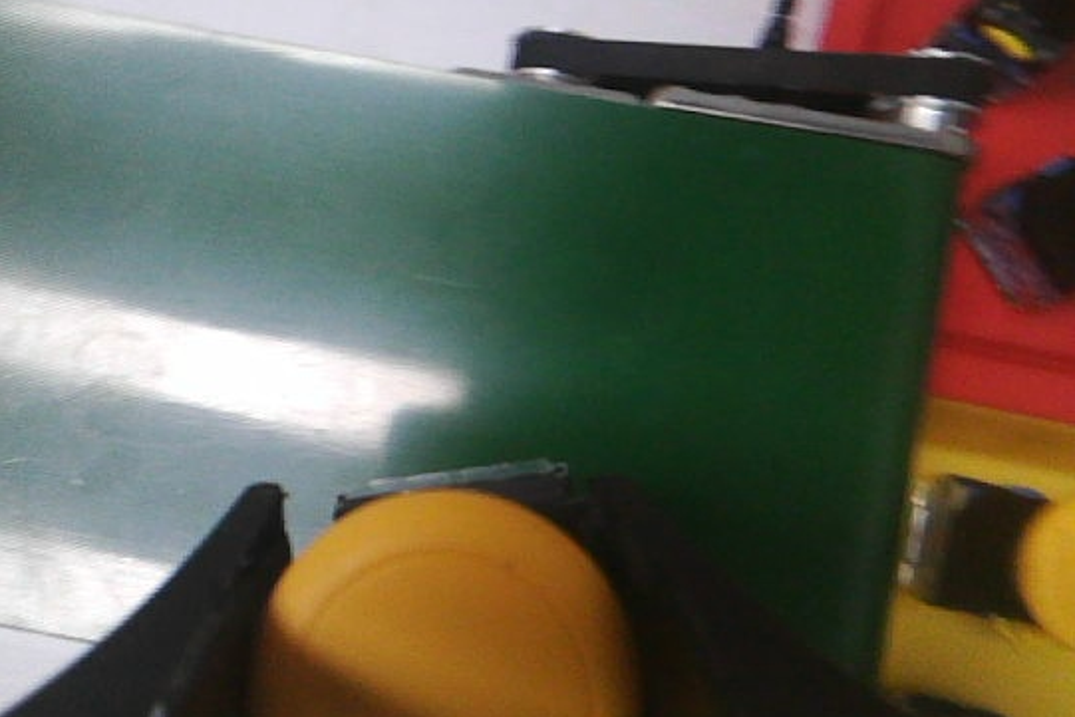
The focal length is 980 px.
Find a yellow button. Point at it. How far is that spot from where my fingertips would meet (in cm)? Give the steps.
Where the fingertips would meet: pixel (459, 559), depth ≈ 11.7 cm
Yellow button: pixel (448, 646), depth ≈ 8.5 cm
Forward = object depth - fingertip depth = 8.5 - 11.7 = -3.2 cm
Right of the fingertips ≈ -0.2 cm
Down from the fingertips ≈ -0.1 cm
Total distance = √(forward² + right² + down²) = √((-3.2)² + (-0.2)² + (-0.1)²) = 3.2 cm
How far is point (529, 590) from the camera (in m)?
0.09
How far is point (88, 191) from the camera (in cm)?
24.0
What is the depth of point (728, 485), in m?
0.23
